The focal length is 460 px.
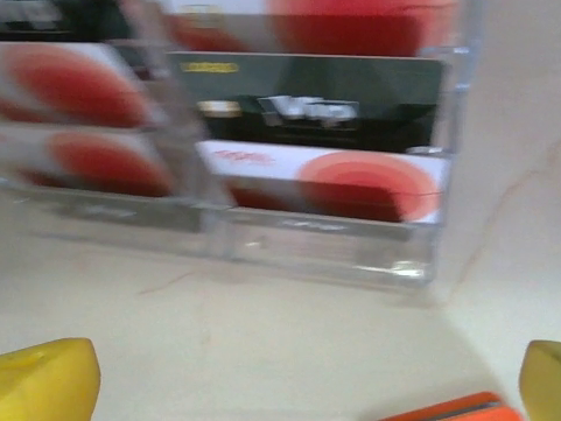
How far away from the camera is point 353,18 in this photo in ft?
0.424

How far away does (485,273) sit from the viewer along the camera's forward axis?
0.206m

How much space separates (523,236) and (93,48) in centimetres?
19.1

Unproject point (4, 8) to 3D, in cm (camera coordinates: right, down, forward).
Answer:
(-9.1, -6.7, 15.2)

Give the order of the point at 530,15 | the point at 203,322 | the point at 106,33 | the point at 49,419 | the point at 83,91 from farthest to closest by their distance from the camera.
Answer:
the point at 203,322
the point at 530,15
the point at 83,91
the point at 106,33
the point at 49,419

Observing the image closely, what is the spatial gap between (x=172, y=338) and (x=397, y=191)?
0.484 ft

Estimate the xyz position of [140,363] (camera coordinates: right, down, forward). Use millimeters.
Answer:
(-75, 82, 252)

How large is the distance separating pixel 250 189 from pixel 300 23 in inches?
2.95

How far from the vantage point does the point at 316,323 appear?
0.744 feet

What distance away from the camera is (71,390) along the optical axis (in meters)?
0.089

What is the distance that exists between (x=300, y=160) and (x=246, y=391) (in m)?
0.133

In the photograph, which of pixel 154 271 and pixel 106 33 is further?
pixel 154 271

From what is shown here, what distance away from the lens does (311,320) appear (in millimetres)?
227

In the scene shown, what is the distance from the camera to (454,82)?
0.206 metres

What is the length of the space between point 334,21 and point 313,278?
130mm

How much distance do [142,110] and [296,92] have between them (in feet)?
0.213

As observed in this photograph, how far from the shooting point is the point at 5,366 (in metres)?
0.081

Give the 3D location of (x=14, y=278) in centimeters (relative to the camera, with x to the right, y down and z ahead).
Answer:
(-15.3, 3.9, 27.1)

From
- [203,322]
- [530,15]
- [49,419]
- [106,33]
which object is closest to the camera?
[49,419]

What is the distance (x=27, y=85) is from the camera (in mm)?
177

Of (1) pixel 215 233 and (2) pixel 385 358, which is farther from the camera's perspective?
(1) pixel 215 233

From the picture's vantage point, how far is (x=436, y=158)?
0.492ft

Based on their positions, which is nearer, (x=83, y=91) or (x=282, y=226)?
(x=83, y=91)
